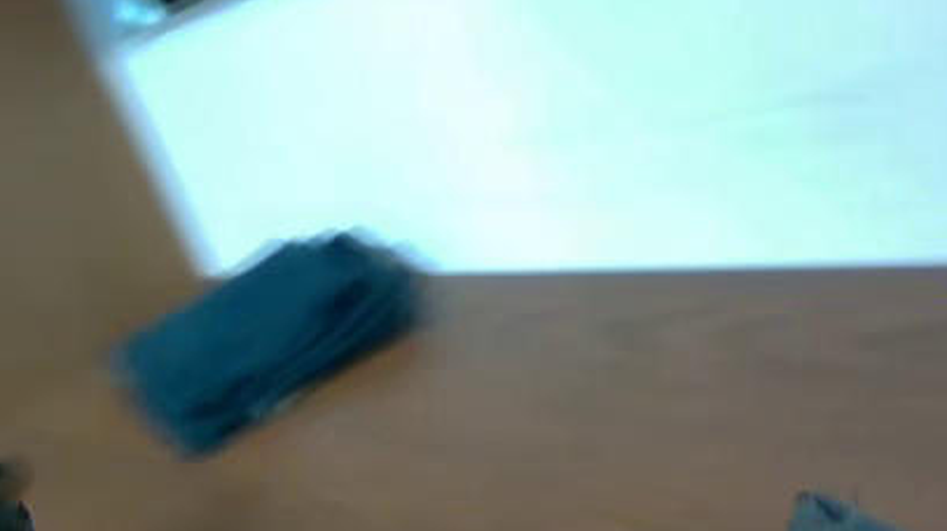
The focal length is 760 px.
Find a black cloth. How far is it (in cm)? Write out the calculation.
Position in the image: (323, 300)
Edge pixels: (146, 411), (393, 256)
Span in the image = √((393 − 146)² + (411 − 256)²) = 292 px
Real span ≈ 30.6 cm
Distance from the camera = focal length × real span / span in the image = 760 × 30.6 / 292 = 79.6 cm
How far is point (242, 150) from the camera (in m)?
0.97
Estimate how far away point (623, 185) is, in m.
0.67
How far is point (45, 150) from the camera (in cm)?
100.4
